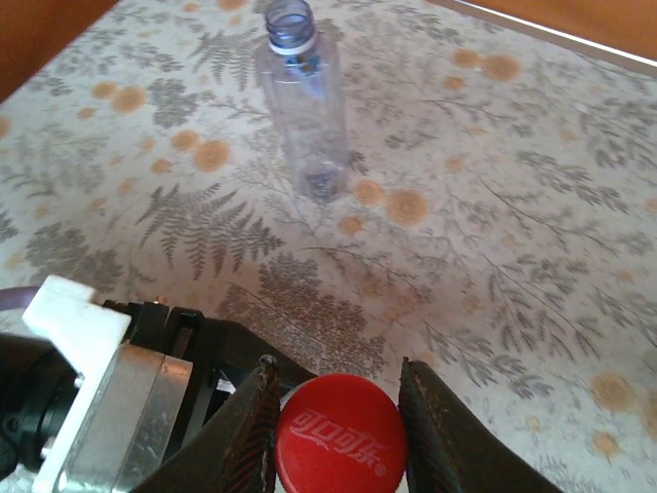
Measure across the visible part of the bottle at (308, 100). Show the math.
Real size ≈ 5.6 cm
Opposite edges: (267, 105), (343, 96)
Apparent size = √((343 − 267)² + (105 − 96)²) = 77 px
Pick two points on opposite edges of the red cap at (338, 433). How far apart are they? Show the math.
Real size ≈ 2.7 cm
Opposite edges: (275, 433), (404, 433)
Apparent size = 404 − 275 = 129 px
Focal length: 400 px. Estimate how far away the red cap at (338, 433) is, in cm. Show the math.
Distance = focal length × real size / apparent size = 400 × 2.7 / 129 = 8.4 cm
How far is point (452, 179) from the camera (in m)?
0.388
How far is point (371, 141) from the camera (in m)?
0.416
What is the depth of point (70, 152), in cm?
45.6
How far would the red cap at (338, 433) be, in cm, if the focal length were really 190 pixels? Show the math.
Distance = focal length × real size / apparent size = 190 × 2.7 / 129 = 4.0 cm
